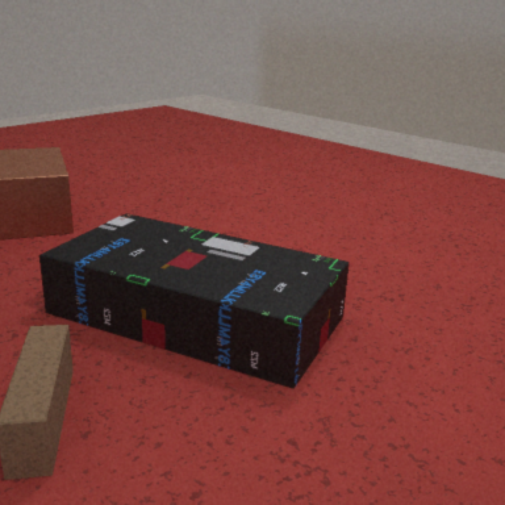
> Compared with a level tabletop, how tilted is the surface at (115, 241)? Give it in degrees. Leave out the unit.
0
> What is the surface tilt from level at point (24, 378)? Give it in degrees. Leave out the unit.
0
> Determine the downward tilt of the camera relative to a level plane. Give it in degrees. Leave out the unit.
24
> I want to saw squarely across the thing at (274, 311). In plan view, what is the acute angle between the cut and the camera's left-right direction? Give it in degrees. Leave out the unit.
65
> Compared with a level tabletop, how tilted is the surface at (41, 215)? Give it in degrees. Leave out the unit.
90
